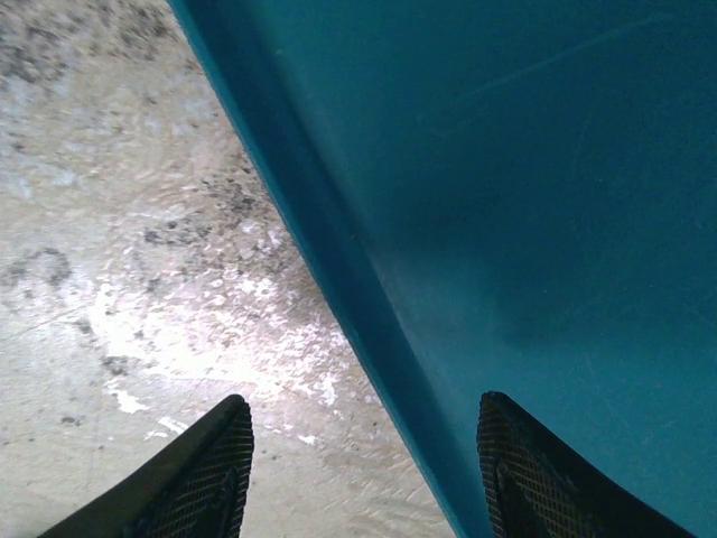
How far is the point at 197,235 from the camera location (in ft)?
0.353

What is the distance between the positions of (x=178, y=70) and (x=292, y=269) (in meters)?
0.051

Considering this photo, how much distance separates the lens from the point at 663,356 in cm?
11.1

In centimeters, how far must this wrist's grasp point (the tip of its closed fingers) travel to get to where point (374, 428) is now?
3.4

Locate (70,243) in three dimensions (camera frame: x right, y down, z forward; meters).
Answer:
(-0.072, -0.006, 0.109)

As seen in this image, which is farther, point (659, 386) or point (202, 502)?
point (659, 386)

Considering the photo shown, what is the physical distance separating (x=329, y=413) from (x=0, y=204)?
0.099 m

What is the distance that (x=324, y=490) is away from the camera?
13.5cm

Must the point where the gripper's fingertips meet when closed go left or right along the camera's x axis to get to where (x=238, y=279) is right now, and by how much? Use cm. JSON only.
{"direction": "left", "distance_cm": 3.2}

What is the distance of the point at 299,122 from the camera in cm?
9.5

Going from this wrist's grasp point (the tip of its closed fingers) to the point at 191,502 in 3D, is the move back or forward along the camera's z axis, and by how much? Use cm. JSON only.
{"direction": "back", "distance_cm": 2.9}

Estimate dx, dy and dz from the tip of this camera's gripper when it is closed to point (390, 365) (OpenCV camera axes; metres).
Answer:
(0.007, -0.007, 0.018)

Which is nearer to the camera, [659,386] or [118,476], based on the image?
[659,386]

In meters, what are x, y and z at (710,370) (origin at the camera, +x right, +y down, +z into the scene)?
(0.091, 0.027, 0.112)

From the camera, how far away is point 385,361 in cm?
11.3

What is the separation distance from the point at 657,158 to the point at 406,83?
58 millimetres

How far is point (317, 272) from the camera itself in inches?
4.25

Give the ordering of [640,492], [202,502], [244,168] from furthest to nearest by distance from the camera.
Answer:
[640,492] → [244,168] → [202,502]

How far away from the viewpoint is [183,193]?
0.104 meters

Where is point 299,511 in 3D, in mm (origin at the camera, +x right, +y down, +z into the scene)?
(-19, 78, 139)

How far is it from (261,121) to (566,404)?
0.344 ft

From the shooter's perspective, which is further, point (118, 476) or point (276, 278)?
point (118, 476)

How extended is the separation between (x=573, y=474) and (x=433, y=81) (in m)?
0.076

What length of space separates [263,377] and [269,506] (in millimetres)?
48

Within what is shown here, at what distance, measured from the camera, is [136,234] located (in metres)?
0.108

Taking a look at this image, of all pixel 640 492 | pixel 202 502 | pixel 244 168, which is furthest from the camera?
pixel 640 492

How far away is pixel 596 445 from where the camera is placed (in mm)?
121
